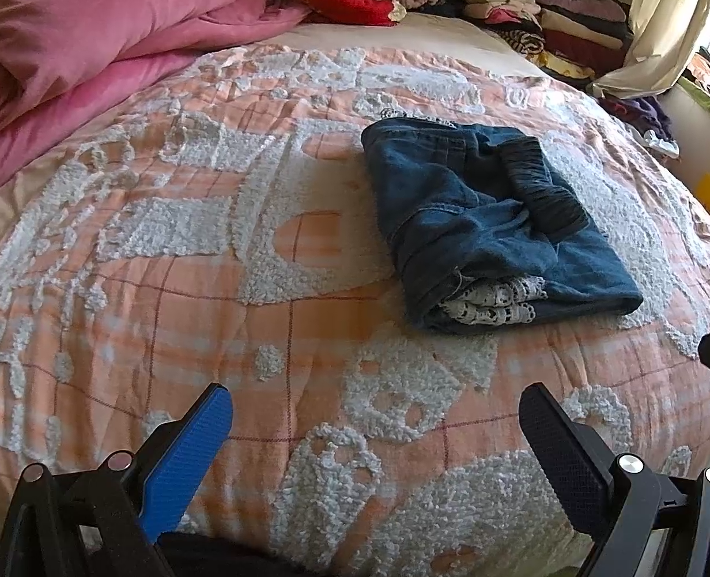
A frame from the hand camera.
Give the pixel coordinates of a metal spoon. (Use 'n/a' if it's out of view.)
n/a

